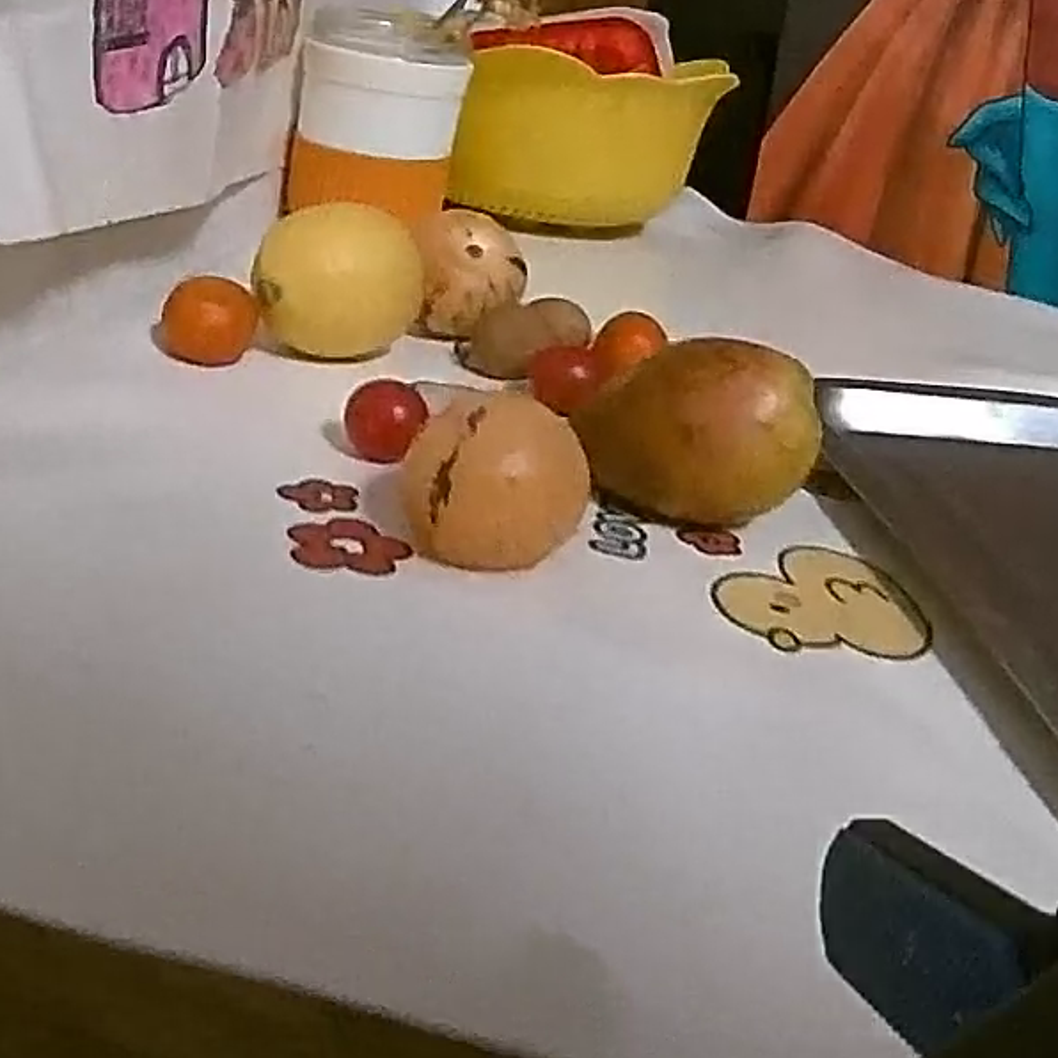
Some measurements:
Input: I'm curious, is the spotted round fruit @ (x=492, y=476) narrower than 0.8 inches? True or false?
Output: False
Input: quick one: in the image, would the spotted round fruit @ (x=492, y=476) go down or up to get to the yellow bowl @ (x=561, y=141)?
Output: up
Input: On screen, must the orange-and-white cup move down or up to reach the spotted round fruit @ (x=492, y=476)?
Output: down
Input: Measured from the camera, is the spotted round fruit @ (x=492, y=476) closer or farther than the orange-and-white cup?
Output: closer
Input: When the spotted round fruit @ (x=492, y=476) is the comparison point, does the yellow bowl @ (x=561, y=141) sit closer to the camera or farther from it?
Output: farther
